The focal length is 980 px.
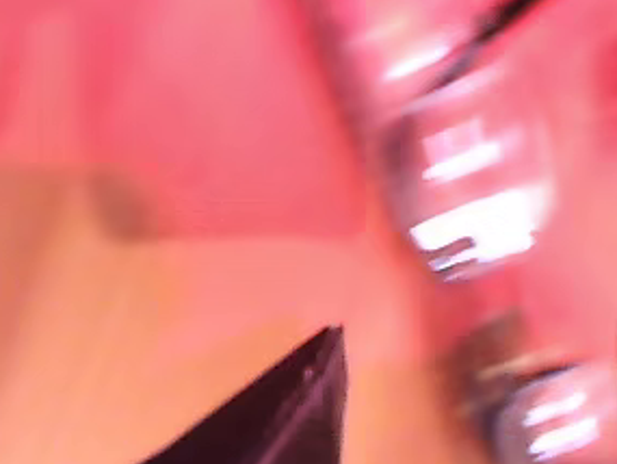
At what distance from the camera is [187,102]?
0.151 metres

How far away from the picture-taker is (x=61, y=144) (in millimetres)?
151

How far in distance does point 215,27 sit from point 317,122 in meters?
0.021

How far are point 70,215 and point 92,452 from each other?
3.7cm

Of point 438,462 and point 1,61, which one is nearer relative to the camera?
point 1,61

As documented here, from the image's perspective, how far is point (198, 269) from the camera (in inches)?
6.17

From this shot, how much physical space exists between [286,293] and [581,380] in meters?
0.053

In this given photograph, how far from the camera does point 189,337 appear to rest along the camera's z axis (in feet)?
0.521

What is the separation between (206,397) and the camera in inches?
6.35

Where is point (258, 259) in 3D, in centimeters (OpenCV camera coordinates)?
(-0.8, 0.4, 15.7)

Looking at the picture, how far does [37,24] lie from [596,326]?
0.332ft

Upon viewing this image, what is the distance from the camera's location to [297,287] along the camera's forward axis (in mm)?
159

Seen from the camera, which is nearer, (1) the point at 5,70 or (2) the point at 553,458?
(1) the point at 5,70

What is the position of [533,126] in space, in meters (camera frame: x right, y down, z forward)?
(0.037, -0.017, 0.157)

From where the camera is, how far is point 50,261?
15.4 centimetres

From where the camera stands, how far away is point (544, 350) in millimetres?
165

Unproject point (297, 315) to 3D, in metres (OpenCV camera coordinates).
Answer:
(-0.002, 0.013, 0.160)

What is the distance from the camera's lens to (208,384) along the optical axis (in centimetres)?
16.1

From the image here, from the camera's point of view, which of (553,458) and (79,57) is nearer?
(79,57)

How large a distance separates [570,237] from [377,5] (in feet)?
0.166
